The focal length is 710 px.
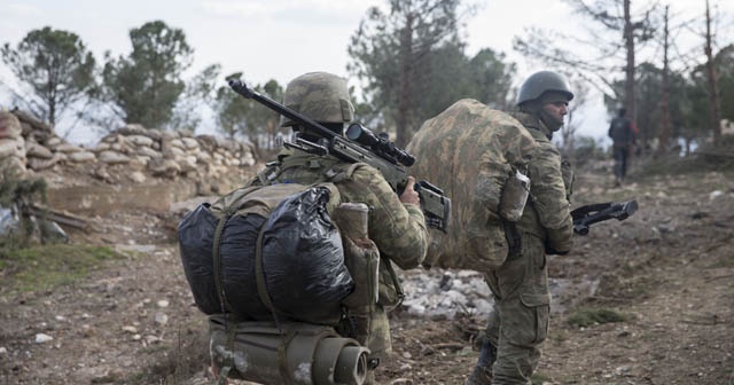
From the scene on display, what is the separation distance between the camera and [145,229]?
1077 centimetres

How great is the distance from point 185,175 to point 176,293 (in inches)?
251

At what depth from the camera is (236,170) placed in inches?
595

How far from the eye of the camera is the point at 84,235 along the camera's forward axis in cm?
980

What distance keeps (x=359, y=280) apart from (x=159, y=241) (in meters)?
8.34

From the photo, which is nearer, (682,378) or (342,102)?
(342,102)

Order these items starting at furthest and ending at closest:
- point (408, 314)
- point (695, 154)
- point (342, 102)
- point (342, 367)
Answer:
1. point (695, 154)
2. point (408, 314)
3. point (342, 102)
4. point (342, 367)

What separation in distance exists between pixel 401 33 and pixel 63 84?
25.4 ft

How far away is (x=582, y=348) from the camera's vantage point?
500cm

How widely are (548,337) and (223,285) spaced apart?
3.62 m

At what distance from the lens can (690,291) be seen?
6.18 meters

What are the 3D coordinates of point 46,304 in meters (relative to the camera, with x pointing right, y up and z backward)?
(-3.07, -1.07, -6.82)

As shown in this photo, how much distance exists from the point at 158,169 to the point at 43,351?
24.3 ft

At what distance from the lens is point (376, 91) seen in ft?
63.4

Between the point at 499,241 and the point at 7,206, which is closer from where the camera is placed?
the point at 499,241

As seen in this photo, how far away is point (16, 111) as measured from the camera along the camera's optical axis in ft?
37.4

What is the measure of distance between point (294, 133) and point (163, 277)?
5.73 metres

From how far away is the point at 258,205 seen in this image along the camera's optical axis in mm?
2311

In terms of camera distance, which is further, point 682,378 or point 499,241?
point 682,378

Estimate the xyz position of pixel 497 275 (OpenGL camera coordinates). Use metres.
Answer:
(0.67, -0.43, -3.66)

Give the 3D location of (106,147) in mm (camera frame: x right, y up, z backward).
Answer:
(-4567, 793, -12469)

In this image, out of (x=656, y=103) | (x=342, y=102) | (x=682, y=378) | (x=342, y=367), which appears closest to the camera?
(x=342, y=367)

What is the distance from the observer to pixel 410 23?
52.0 feet
